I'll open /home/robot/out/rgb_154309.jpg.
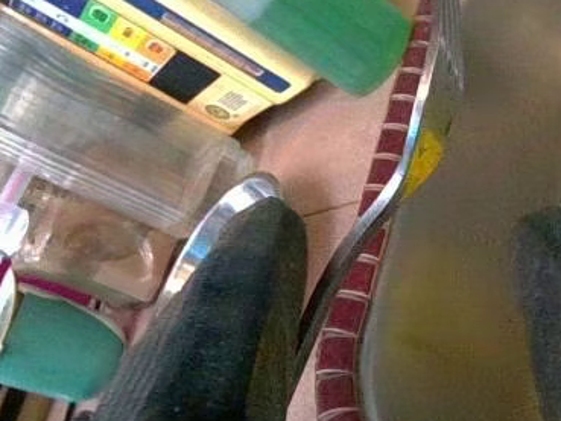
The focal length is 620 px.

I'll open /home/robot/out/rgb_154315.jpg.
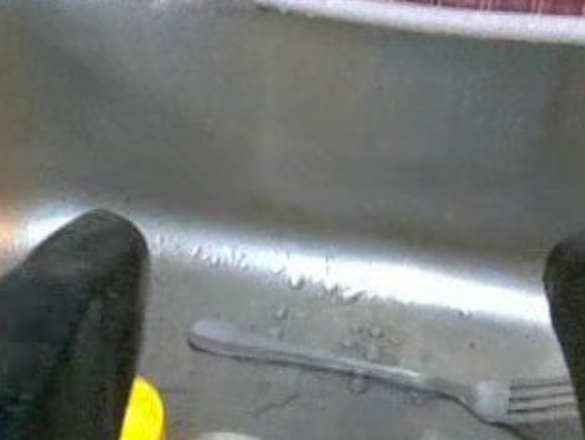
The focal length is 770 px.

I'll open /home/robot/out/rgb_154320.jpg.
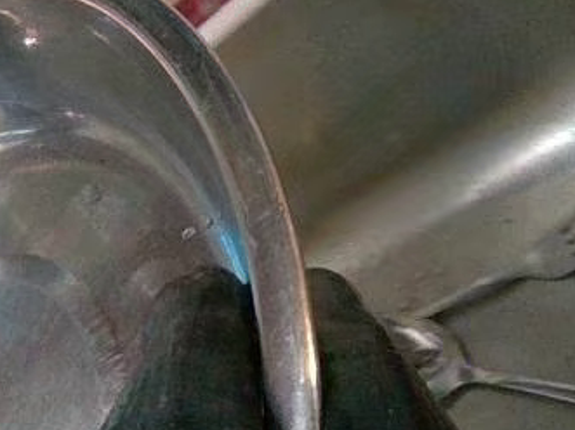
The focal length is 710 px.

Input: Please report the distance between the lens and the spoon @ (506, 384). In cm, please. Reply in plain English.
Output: Roughly 28.6 cm from the viewpoint.
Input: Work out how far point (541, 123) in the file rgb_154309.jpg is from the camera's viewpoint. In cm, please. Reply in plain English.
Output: 36.2 cm.
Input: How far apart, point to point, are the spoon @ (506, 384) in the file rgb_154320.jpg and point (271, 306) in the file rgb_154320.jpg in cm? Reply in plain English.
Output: Around 23.6 cm.
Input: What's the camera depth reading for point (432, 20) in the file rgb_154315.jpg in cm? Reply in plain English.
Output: About 28.7 cm from the camera.
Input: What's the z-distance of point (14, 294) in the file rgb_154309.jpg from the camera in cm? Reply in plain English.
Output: Roughly 50.5 cm.
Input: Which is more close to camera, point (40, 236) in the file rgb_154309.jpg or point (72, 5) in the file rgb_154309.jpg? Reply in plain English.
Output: Closer: point (72, 5) in the file rgb_154309.jpg
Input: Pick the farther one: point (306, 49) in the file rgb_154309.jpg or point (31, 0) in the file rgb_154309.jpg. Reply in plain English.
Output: My answer is point (31, 0) in the file rgb_154309.jpg.
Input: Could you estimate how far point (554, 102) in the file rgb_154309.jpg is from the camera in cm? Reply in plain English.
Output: About 36.3 cm from the camera.
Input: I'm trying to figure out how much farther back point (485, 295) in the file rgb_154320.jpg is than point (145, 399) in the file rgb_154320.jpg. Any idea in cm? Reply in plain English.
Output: 24.4 cm behind.
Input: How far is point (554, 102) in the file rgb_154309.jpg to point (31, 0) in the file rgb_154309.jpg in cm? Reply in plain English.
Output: It's about 33.8 cm.
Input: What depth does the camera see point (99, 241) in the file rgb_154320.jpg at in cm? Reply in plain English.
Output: 13.8 cm.
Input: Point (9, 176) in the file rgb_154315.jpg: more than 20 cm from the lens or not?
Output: yes
